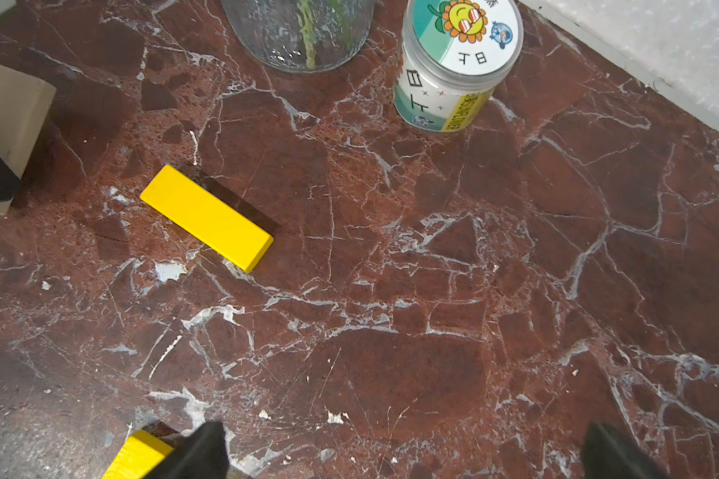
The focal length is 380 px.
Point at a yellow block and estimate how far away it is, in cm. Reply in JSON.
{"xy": [216, 224], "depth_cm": 27.3}
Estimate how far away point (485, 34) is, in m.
0.258
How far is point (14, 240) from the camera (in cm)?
26.2
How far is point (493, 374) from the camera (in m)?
0.301
